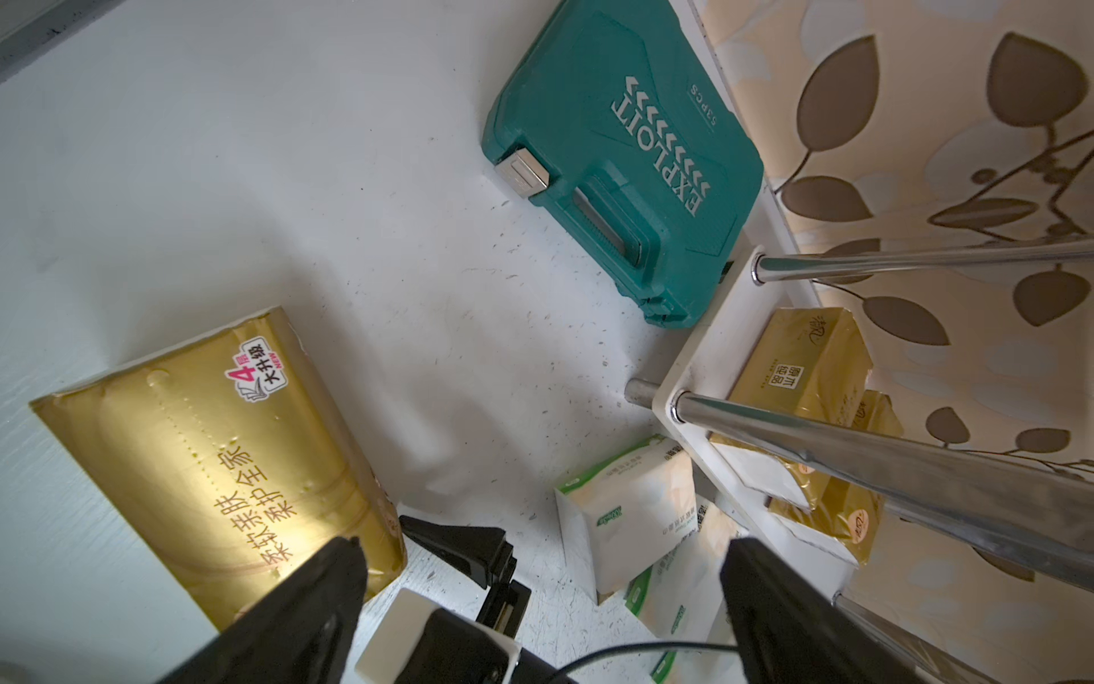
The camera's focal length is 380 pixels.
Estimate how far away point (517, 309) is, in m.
0.322
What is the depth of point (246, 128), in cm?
22.4
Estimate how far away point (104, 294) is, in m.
0.200
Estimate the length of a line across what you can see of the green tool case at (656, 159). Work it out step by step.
Physical span ≈ 23.9 cm
Edges: (536, 40), (736, 238)
Apparent span = √((736 - 536)² + (238 - 40)²) = 281 px
